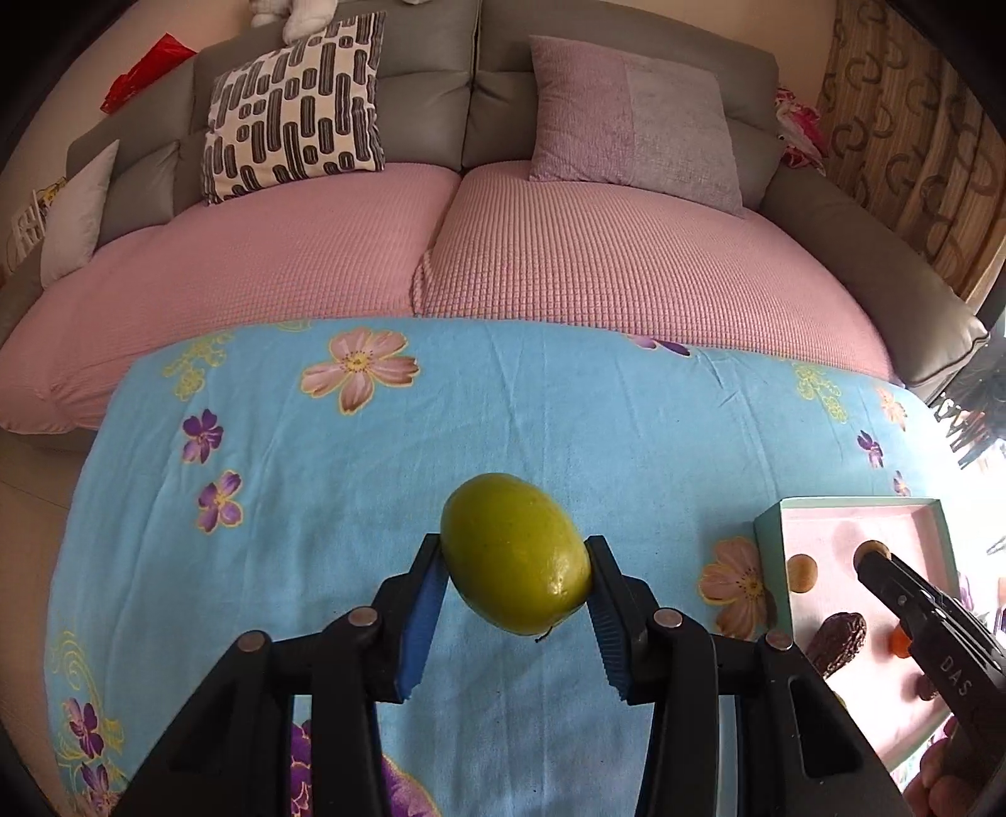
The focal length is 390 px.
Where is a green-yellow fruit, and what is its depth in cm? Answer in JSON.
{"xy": [515, 554], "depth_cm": 9.6}
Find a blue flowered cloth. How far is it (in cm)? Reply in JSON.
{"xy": [263, 472], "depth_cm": 21.5}
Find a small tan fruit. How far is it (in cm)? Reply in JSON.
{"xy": [801, 569], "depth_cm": 18.5}
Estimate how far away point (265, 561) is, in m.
0.186
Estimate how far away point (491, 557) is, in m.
0.096
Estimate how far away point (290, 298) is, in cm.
34.1
